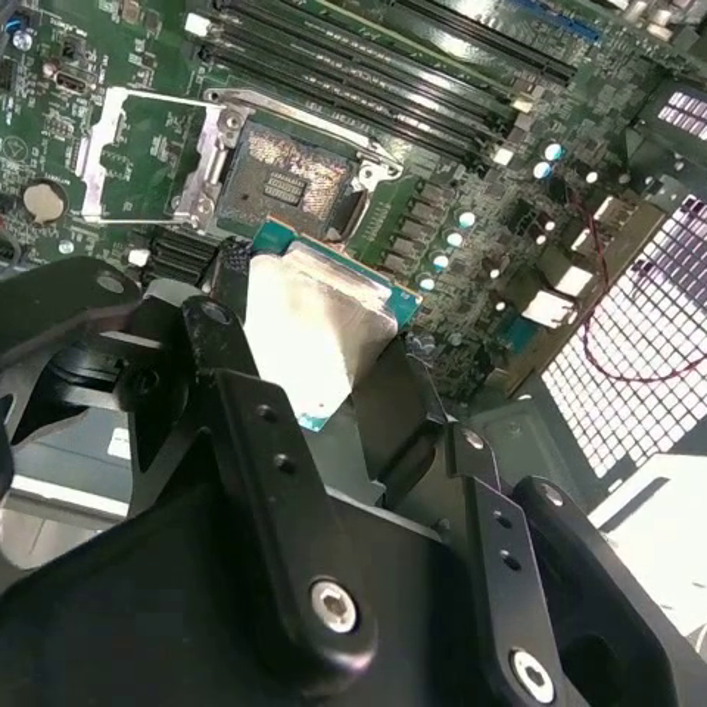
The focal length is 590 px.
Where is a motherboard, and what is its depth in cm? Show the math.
Location: (442, 140)
Endpoints: (22, 34), (617, 230)
Apparent size = sqrt((617 - 22)^2 + (230 - 34)^2) = 626 px
True size: about 29.6 cm
Depth = focal length * true size / apparent size = 590 * 29.6 / 626 = 27.9 cm
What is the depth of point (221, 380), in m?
0.087
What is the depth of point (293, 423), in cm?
8.5
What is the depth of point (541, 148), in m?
0.280
